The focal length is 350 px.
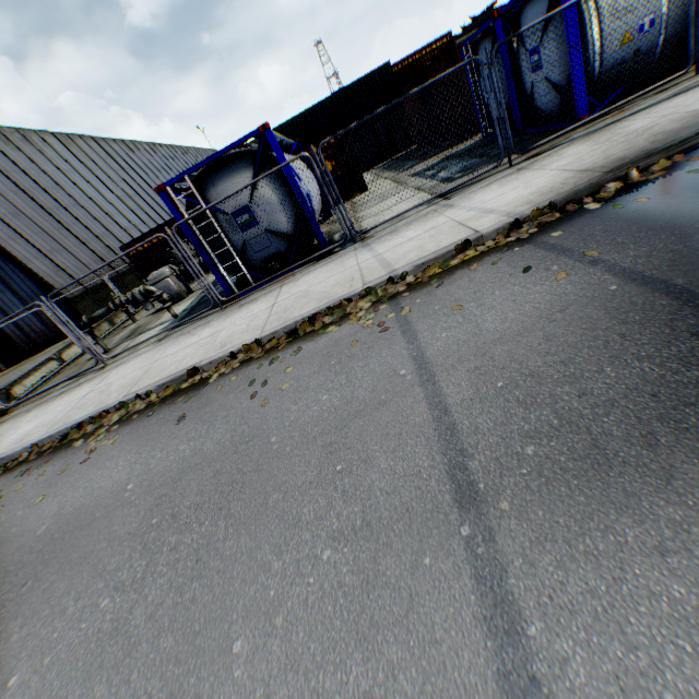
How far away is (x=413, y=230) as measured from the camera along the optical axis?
22.5ft

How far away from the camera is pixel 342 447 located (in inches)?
116

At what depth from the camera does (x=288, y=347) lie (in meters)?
5.31

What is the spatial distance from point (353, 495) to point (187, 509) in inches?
67.6

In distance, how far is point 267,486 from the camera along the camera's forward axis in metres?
2.96

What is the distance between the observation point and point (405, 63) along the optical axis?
28344 mm

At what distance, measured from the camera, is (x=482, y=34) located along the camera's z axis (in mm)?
10773

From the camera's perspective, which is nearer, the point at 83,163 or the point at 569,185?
the point at 569,185

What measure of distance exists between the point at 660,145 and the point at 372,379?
17.0ft

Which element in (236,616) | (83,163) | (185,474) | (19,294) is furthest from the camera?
(83,163)

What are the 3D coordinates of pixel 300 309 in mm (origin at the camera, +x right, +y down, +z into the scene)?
(-825, -677, 5934)

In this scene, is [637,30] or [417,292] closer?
[417,292]

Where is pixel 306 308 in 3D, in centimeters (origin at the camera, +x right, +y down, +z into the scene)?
(-72, -69, 585)

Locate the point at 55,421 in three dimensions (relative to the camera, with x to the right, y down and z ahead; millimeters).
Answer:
(-6047, 1470, 7180)

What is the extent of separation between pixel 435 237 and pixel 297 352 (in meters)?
3.05

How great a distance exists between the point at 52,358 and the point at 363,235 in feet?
44.8

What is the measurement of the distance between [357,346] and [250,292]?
568cm

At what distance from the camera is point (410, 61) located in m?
28.3

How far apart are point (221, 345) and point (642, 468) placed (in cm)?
594

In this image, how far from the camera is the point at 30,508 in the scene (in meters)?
4.72

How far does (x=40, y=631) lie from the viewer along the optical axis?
2.75 metres

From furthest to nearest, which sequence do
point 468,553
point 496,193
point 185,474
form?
point 496,193 → point 185,474 → point 468,553
